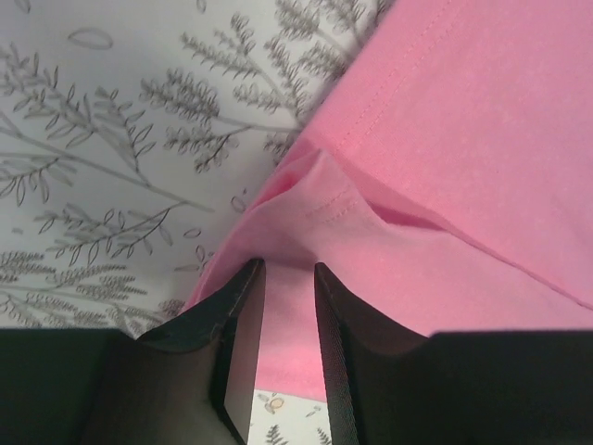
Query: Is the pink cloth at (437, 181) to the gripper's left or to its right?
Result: Right.
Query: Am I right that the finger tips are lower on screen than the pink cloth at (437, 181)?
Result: Yes.
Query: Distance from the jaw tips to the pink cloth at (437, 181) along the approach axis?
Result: 3.0 centimetres.
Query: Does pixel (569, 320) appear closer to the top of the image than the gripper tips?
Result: No.
